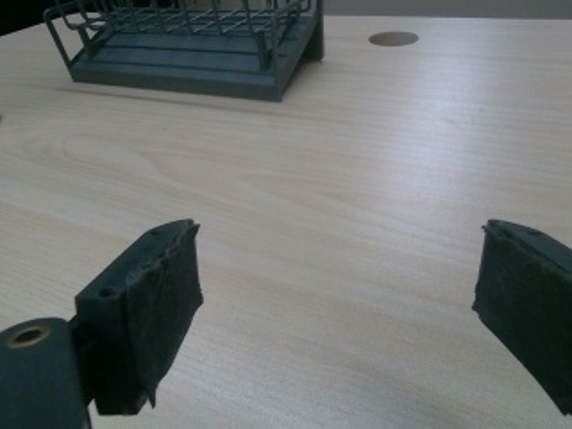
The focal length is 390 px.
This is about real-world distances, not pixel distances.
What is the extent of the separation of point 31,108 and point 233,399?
0.34 m

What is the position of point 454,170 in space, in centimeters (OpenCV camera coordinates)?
(10.0, -2.6, 22.4)

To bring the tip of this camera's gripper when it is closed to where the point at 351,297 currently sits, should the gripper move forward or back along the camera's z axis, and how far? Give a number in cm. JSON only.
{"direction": "forward", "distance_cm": 5.1}

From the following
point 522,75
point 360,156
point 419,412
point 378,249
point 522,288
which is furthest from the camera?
point 522,75

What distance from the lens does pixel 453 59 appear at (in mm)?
352

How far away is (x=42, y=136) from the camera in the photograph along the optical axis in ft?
1.01

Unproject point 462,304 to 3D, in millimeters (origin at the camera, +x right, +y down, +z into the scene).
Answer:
(71, 37, 154)

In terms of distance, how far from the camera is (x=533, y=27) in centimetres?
40.3

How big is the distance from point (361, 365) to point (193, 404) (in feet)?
0.20

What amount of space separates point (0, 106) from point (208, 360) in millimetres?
351

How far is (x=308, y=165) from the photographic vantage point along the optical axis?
24.1 cm

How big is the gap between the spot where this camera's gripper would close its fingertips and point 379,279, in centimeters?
6.7

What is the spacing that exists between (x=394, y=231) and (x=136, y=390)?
0.484 ft

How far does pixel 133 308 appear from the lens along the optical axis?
64mm

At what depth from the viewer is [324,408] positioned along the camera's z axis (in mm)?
132

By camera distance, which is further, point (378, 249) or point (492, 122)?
point (492, 122)

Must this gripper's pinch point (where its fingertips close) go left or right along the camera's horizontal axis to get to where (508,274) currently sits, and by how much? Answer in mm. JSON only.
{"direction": "right", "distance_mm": 35}

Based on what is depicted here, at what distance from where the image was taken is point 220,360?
149 millimetres

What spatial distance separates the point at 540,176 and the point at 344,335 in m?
0.15

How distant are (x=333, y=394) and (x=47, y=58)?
501 mm

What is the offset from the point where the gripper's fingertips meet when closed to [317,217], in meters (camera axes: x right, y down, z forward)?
(0.003, -0.005, 0.091)

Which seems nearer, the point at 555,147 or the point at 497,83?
the point at 555,147

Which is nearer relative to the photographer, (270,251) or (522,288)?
(522,288)

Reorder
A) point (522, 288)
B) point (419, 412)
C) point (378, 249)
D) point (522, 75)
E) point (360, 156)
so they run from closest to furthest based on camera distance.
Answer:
1. point (522, 288)
2. point (419, 412)
3. point (378, 249)
4. point (360, 156)
5. point (522, 75)

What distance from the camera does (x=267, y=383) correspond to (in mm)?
140

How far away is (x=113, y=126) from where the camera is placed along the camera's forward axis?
1.019 ft

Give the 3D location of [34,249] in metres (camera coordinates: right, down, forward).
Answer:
(-0.132, 0.018, 0.209)
